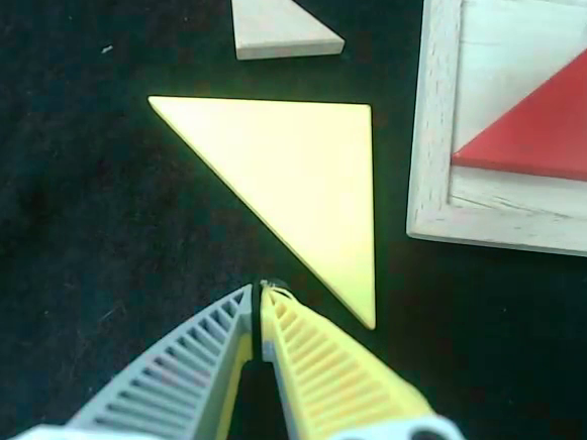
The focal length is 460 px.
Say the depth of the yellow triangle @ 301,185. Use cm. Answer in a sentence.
I'd say 14.2 cm.
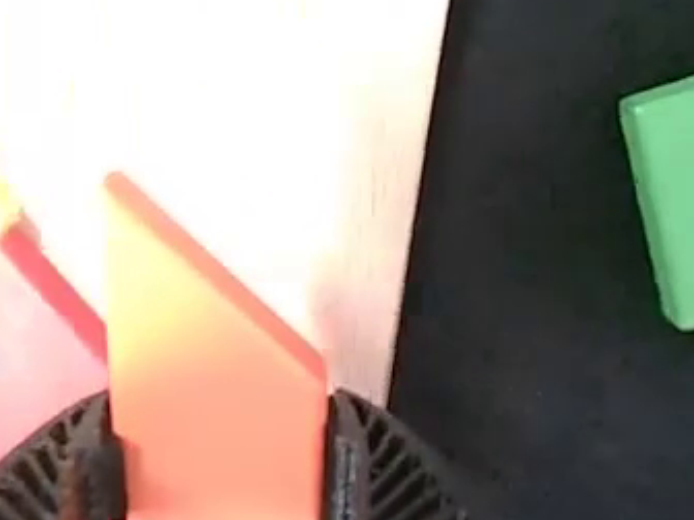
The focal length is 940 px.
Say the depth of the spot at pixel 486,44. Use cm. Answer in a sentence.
I'd say 14.4 cm.
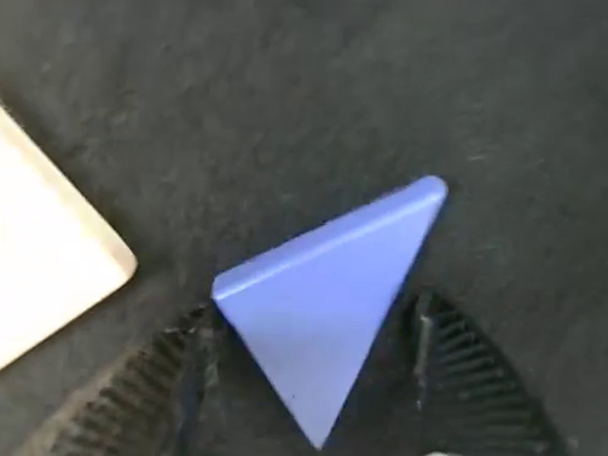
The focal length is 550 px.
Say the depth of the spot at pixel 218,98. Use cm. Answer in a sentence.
I'd say 9.7 cm.
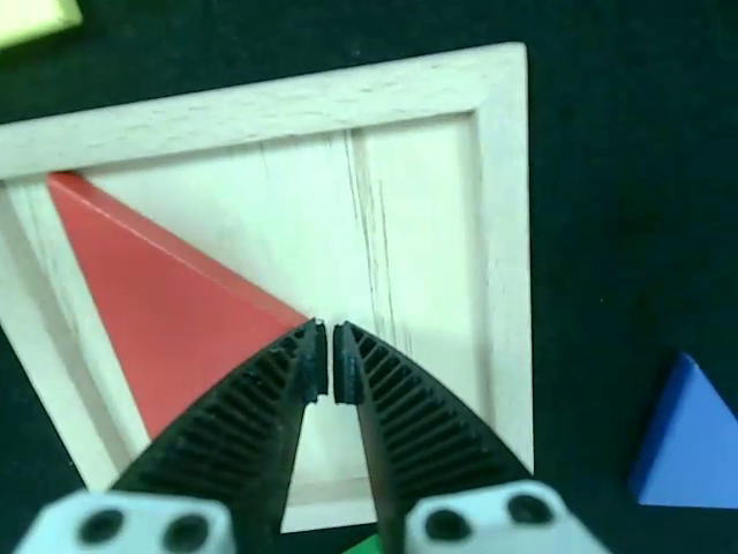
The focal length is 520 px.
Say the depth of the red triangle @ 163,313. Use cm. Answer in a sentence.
I'd say 13.0 cm.
